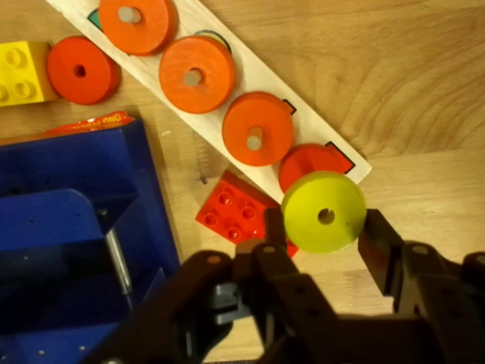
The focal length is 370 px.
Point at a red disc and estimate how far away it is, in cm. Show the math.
Position in the image: (83, 70)
Edges: (61, 95), (100, 50)
Span in the image = sqrt((100 - 61)**2 + (95 - 50)**2) = 60 px
Real span ~ 3.5 cm
Distance from the camera = focal length * real span / span in the image = 370 * 3.5 / 60 = 21.6 cm
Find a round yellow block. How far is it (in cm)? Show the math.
Position in the image: (323, 203)
Edges: (284, 219), (365, 203)
Span in the image = sqrt((365 - 284)**2 + (219 - 203)**2) = 83 px
Real span ~ 3.5 cm
Distance from the camera = focal length * real span / span in the image = 370 * 3.5 / 83 = 15.6 cm
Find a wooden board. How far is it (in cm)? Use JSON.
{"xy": [257, 79], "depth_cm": 20.4}
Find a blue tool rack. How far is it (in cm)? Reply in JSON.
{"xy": [33, 197], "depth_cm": 15.3}
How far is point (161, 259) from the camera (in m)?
0.238
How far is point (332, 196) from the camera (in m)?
0.155
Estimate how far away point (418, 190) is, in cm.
23.1
